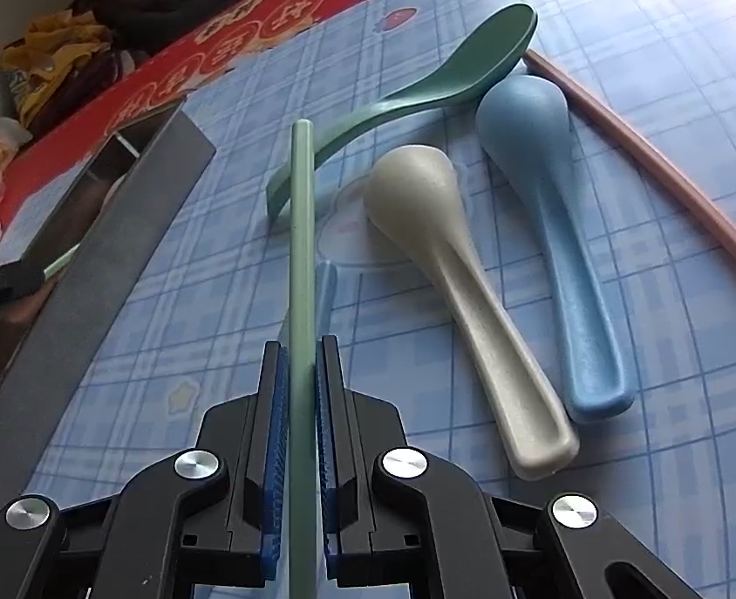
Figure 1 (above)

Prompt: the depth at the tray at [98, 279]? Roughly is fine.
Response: 25 centimeters

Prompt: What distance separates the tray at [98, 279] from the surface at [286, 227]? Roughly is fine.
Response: 11 centimeters

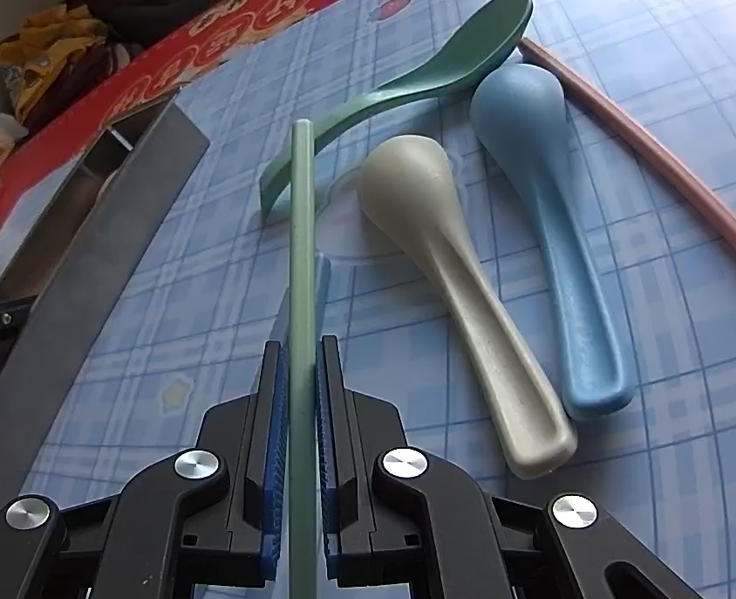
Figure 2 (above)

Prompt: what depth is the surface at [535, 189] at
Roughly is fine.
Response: 15 centimeters

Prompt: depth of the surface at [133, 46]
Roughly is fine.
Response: 91 centimeters

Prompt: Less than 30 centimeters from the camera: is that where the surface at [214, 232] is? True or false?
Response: true

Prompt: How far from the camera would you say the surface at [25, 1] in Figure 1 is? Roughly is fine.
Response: 97 centimeters

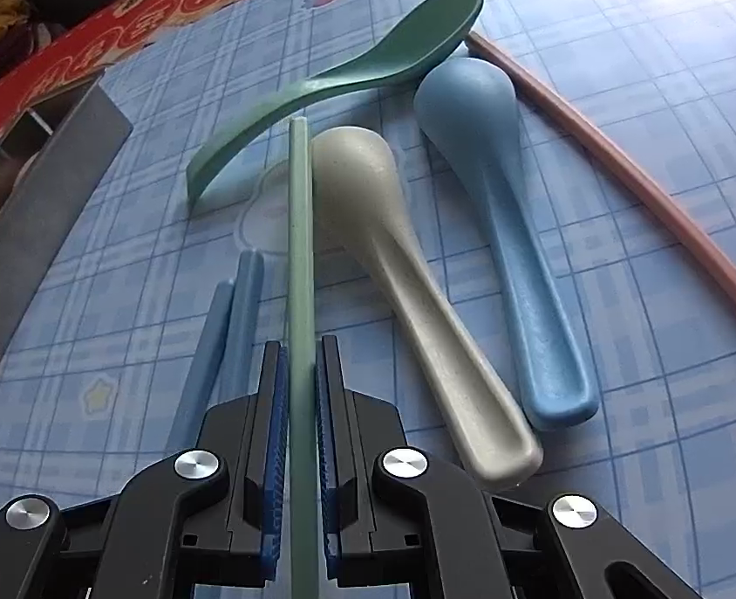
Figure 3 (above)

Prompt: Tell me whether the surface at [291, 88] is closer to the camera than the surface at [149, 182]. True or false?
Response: true

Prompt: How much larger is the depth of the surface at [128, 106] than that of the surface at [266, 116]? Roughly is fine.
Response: 11 centimeters

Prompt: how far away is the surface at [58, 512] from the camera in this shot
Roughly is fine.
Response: 7 centimeters

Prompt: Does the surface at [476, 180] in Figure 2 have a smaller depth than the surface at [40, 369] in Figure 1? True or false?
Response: true

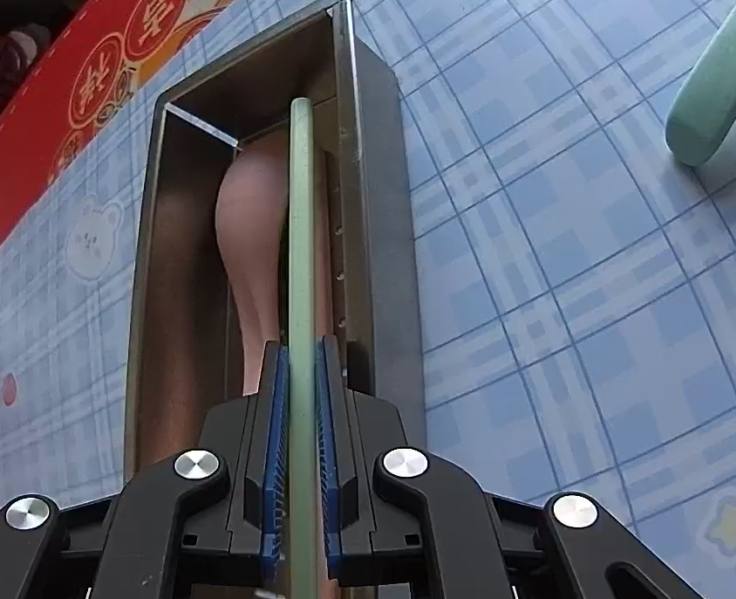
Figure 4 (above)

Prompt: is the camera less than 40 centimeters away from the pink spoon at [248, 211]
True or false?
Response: true

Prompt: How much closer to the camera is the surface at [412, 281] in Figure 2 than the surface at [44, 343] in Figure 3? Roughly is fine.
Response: 4 centimeters

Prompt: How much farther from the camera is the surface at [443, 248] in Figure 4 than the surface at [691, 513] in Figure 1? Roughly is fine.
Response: 6 centimeters

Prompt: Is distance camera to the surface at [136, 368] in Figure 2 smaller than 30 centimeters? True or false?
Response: true

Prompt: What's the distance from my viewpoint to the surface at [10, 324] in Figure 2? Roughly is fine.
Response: 22 centimeters

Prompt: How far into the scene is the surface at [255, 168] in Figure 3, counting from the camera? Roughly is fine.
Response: 21 centimeters

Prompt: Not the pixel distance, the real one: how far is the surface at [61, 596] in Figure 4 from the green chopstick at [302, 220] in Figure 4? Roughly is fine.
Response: 11 centimeters

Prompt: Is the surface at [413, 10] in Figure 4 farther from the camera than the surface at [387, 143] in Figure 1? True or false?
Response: false

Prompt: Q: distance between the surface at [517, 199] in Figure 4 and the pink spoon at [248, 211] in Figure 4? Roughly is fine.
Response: 9 centimeters

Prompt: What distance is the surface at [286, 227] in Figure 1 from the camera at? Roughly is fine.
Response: 23 centimeters

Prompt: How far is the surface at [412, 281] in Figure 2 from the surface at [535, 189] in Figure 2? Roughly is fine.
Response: 5 centimeters

